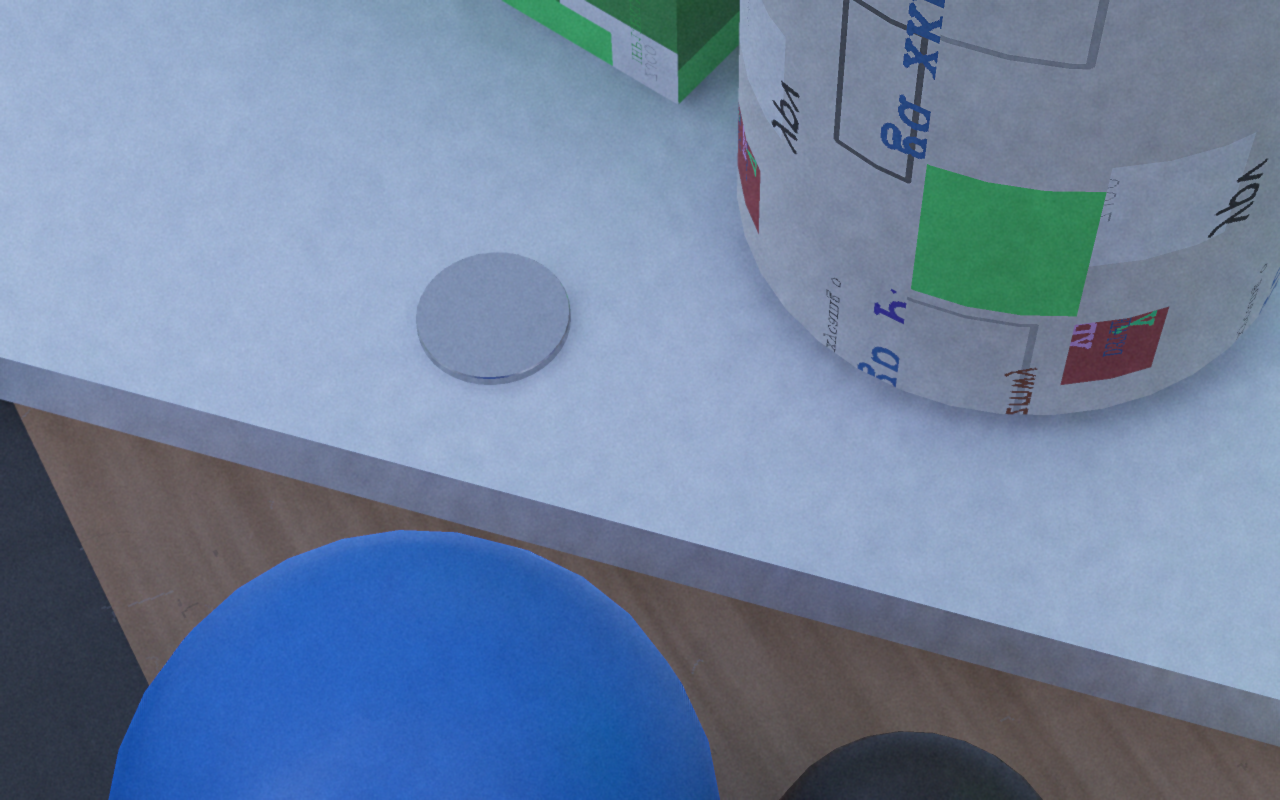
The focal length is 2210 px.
range to the coin at (493, 318) (m):
0.329
the spot at (526, 534) depth (from camera) (m):
0.324
depth to the spot at (956, 457) (m):
0.316
farther from lens, the spot at (259, 738) or the spot at (472, 524):
spot at (472, 524)
depth reading for the spot at (521, 105) (m):
0.354
the spot at (1250, 392) camera depth (m):
0.320
the spot at (712, 523) depth (from camera) (m):
0.311
